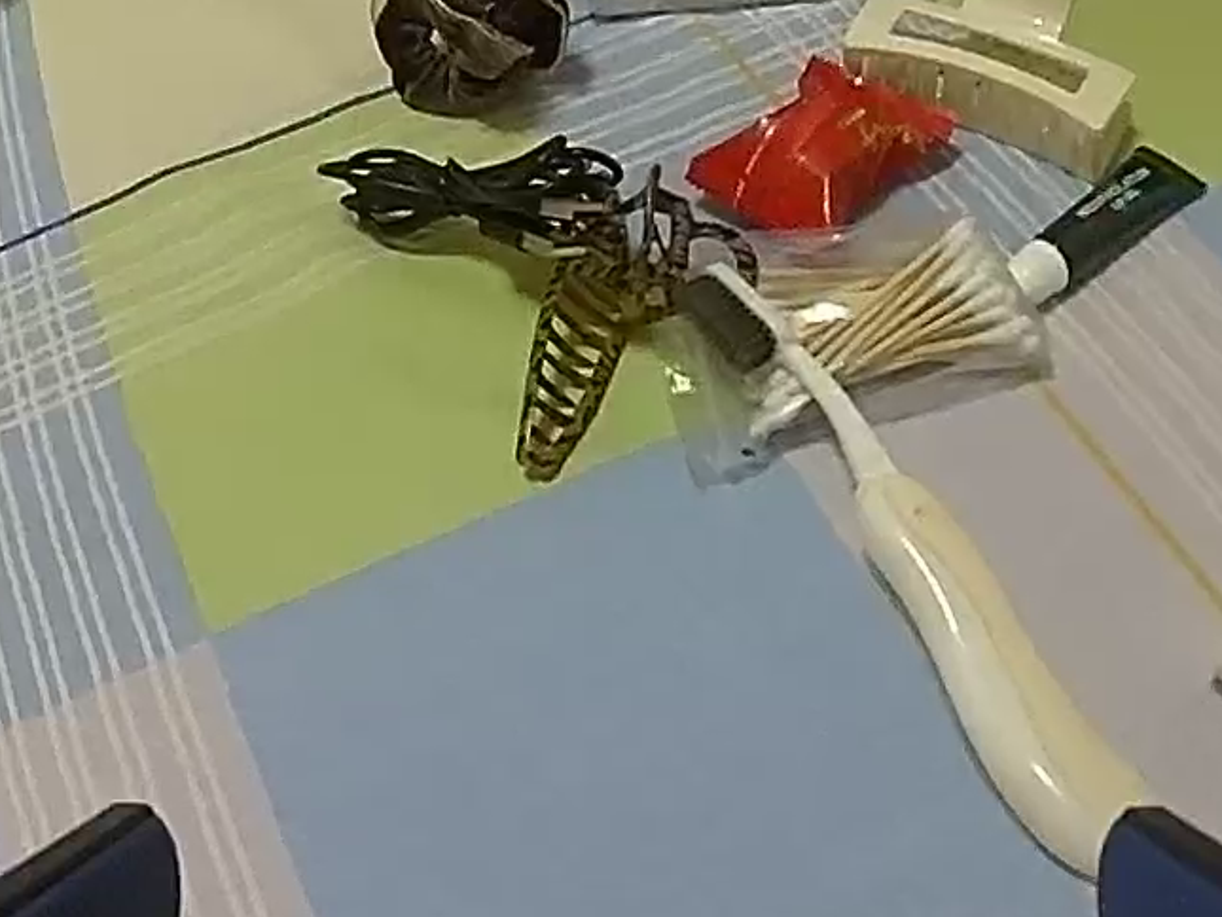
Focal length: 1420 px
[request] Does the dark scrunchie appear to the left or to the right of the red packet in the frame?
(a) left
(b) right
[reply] a
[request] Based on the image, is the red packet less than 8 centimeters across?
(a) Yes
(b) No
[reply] a
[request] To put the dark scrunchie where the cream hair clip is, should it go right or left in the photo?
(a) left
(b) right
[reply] b
